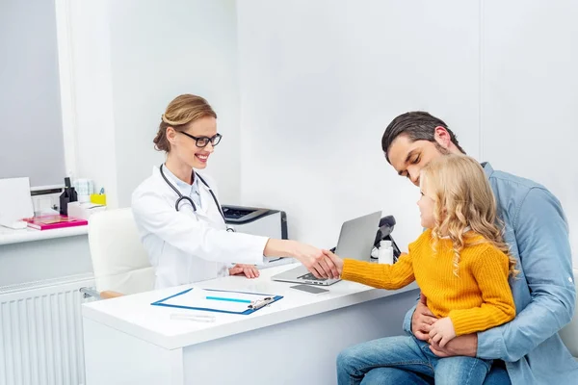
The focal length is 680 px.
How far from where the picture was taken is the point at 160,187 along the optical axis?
230 centimetres

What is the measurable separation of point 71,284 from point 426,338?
2.03 metres

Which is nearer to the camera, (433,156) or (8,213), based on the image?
(433,156)

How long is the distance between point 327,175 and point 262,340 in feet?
4.05

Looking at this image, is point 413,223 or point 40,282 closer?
point 413,223

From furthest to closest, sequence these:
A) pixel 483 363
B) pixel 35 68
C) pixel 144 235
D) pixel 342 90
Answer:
pixel 35 68 → pixel 342 90 → pixel 144 235 → pixel 483 363

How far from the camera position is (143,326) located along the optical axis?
66.6 inches

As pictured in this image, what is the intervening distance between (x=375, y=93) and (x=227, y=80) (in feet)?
4.35

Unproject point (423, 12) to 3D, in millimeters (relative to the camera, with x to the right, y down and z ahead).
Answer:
(492, -661, 2498)

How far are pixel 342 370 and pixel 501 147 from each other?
92 centimetres

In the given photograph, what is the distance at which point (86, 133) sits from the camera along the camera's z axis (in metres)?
3.65

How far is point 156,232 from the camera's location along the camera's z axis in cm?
222

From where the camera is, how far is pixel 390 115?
2.64 m

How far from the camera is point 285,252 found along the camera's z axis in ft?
6.76

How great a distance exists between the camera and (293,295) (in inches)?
78.2

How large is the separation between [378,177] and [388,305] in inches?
26.0

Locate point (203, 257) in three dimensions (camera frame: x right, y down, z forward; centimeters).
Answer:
(-27, 20, 214)

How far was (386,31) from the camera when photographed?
2.63 meters

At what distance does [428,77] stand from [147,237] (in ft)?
3.79

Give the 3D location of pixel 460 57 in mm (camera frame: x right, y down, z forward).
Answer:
(600, -472, 2381)

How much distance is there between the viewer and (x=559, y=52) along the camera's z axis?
2.09 metres

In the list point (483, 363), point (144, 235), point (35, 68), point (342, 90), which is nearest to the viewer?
point (483, 363)

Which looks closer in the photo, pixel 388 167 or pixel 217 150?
pixel 388 167
